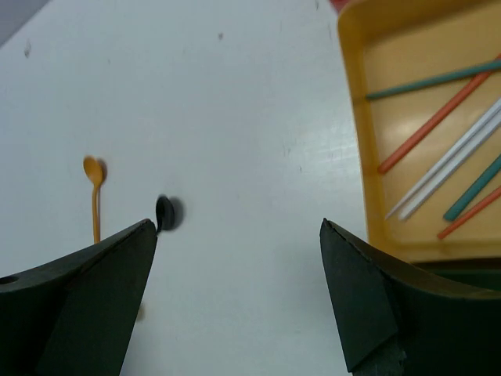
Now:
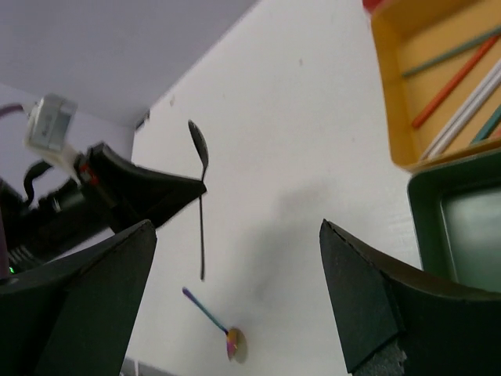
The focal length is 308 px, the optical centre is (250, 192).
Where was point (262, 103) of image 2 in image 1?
[169, 85]
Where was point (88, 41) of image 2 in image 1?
out of view
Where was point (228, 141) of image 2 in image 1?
[125, 132]
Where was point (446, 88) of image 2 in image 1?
[425, 128]
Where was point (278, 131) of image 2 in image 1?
[196, 133]
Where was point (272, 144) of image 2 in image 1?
[190, 151]
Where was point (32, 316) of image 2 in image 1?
on the gripper
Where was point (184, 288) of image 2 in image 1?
hidden
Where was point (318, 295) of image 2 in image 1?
[266, 351]
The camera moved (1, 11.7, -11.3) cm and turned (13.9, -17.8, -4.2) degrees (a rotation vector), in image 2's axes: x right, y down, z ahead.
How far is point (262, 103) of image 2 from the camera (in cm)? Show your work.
Match in image 1: (169, 85)
Lens distortion: small
Without the rotation = (169, 85) rotated by (-13.9, 17.8, 4.2) degrees = (273, 164)
Parallax in y = 164 - 103 = 61 px
Pixels from centre = 164 - 192 = -28 px
Depth = (focal length * move down - pixels from centre * move ahead) / parallax = (308 * 11.7 - (-28) * (-11.3)) / 61 = (3603.6 - 316.4) / 61 = 3287.2 / 61 = 53.9 cm
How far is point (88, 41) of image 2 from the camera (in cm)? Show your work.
Match in image 1: out of view, so can't triangulate
Depth by eye ≈ 72.1 cm
